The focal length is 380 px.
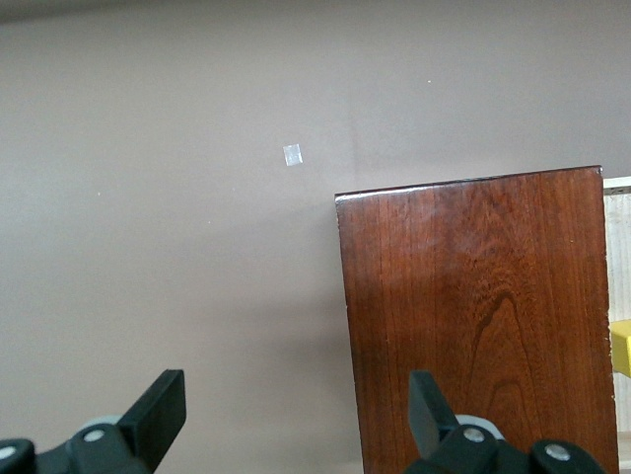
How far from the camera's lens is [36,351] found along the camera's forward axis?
2.066 feet

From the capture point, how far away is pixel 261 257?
1.955 feet

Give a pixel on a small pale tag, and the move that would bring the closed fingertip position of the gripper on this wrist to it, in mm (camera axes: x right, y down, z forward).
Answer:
(292, 154), offset (-30, -194, 417)

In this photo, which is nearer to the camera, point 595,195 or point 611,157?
point 595,195

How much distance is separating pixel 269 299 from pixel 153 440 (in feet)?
1.564

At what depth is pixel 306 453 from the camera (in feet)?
2.026

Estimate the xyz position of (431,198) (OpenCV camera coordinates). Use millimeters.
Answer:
(109, -41, 370)

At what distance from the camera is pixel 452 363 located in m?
0.383

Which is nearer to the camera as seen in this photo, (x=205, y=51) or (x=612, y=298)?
(x=612, y=298)

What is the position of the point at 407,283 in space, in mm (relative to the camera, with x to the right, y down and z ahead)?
(88, 42, 378)

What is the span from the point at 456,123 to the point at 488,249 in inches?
10.55

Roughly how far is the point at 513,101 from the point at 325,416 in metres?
0.561

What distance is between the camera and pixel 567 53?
0.548 m

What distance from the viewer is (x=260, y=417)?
617 millimetres

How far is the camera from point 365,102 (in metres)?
0.569

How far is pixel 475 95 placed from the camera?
22.04 inches

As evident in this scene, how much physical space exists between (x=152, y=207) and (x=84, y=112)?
0.600ft
